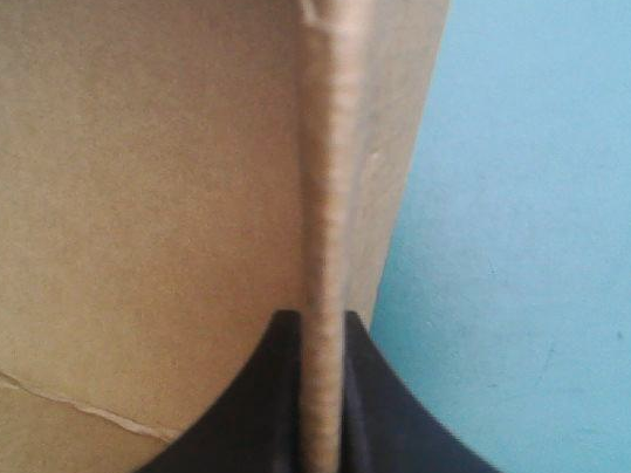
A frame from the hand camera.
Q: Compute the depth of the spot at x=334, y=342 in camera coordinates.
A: 10.4 centimeters
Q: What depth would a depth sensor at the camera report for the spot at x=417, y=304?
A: 34.3 centimeters
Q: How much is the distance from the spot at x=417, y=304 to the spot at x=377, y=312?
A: 2.4 centimeters
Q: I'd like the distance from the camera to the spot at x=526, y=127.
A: 34.7 centimeters
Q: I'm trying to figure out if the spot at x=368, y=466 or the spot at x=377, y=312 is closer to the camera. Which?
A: the spot at x=368, y=466
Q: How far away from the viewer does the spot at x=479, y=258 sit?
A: 34.2 centimeters
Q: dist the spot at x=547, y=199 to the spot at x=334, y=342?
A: 27.5 centimeters
